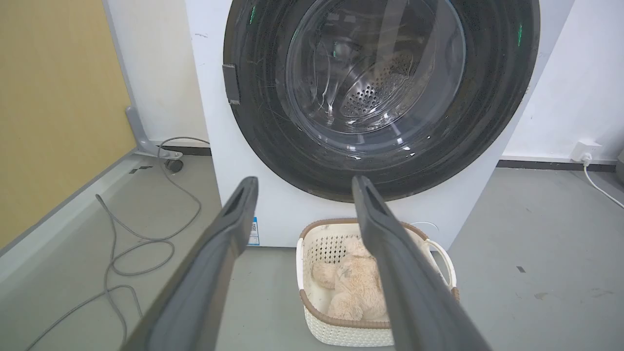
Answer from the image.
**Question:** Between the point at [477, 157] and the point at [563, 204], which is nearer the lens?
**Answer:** the point at [477, 157]

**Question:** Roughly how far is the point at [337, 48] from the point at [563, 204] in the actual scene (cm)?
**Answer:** 110.3 centimeters

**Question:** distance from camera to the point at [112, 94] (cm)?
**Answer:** 85.6 centimeters

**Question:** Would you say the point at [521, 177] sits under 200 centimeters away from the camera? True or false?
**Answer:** true

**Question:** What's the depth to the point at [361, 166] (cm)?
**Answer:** 49.7 centimeters

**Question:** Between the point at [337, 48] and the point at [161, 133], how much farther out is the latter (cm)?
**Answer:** 62.9 centimeters

